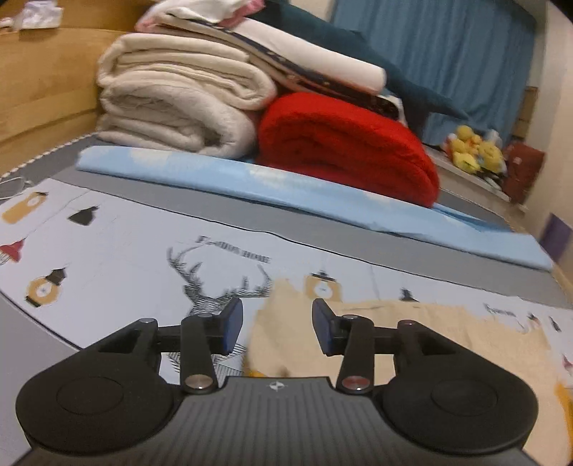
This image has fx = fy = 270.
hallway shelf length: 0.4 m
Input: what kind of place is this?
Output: a bed in a bedroom
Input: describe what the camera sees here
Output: A bed with a white sheet printed with deer, a beige cloth and a long light blue folded cloth on it, a pile of folded blankets including a red one at the back, a blue curtain and yellow plush toys near the window, and two black gripper fingers in front.
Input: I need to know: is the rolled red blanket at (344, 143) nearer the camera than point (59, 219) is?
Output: nope
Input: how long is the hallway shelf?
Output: The hallway shelf is 0.4 m long.
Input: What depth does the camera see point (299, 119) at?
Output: 24.6 inches, roughly.
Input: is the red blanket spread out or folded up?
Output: It's folded up into a bundle.
